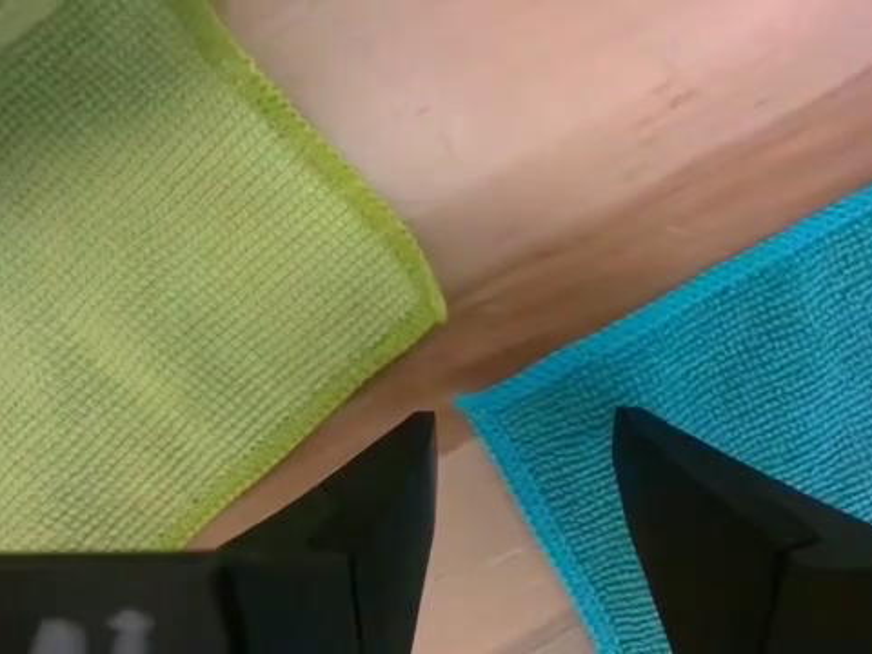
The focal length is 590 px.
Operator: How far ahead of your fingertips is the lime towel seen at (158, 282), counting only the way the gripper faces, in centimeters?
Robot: Around 0.6 centimeters.
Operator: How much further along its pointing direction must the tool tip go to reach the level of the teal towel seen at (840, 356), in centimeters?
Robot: Around 1.5 centimeters.
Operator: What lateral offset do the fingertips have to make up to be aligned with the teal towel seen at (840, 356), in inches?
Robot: 2.6 inches right.
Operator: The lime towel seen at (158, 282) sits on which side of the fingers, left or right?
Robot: Left.
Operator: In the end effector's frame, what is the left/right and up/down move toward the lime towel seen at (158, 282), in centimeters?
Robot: 6.6 centimeters left / 2.8 centimeters up.
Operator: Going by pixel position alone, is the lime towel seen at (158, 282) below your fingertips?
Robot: No.
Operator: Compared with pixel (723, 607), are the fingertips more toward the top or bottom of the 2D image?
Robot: Top.
